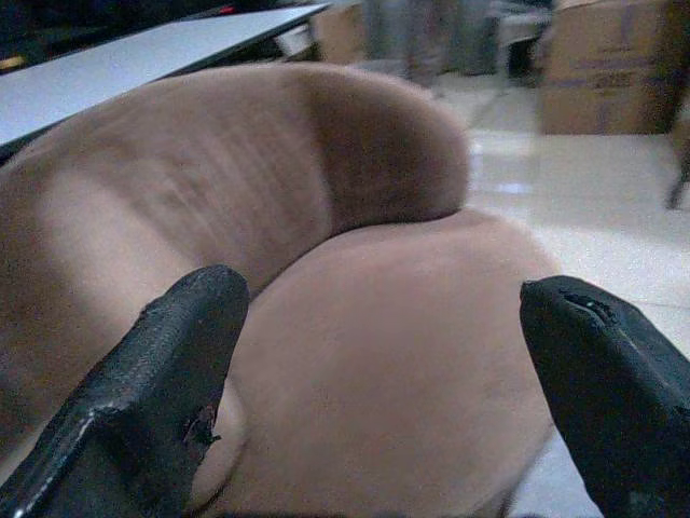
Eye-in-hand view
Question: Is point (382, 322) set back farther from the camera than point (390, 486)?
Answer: Yep.

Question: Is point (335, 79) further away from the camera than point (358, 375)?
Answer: Yep.

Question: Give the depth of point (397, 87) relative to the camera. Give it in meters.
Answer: 0.878 meters.

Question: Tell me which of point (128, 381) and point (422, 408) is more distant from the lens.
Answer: Point (422, 408).

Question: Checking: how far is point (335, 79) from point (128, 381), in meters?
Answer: 0.900 meters.

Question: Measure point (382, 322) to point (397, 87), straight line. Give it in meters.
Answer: 0.485 meters.

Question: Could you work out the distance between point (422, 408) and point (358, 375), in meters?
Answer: 0.097 meters.

